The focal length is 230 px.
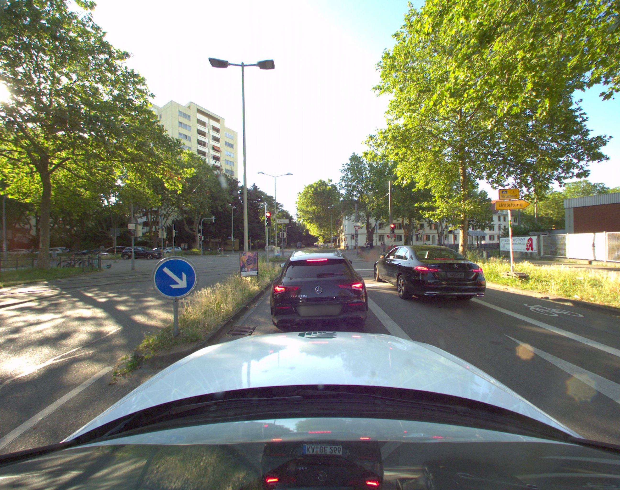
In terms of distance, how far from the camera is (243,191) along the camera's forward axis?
8.45 metres

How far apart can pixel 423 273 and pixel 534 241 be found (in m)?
19.3

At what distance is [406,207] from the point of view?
3156 centimetres

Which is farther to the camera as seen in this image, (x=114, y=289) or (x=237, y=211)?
(x=237, y=211)

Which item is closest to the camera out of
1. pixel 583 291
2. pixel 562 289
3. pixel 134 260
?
pixel 583 291

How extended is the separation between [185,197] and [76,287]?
124 ft

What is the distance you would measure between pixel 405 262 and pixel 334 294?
320 cm

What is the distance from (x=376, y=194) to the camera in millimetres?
36076

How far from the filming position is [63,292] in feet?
28.2

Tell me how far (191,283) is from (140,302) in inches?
176

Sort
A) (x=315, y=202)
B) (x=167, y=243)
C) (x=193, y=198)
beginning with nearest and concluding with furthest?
1. (x=193, y=198)
2. (x=167, y=243)
3. (x=315, y=202)

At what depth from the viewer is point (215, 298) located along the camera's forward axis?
17.2 feet

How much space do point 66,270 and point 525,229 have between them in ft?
127

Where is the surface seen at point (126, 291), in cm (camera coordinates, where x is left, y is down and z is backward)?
(684, 172, -845)

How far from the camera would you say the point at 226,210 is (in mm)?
54502

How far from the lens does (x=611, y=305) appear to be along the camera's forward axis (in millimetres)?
5143

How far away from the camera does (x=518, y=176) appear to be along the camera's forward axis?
1642 cm

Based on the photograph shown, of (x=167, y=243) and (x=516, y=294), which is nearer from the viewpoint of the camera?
(x=516, y=294)

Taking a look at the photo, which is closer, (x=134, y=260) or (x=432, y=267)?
(x=432, y=267)

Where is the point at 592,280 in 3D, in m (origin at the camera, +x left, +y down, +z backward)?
(-8.67, 1.12, -7.23)

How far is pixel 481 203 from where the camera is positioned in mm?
13372

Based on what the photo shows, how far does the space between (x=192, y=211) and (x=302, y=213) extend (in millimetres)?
31175

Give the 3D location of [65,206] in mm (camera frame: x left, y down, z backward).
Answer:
(19250, -2853, -17935)
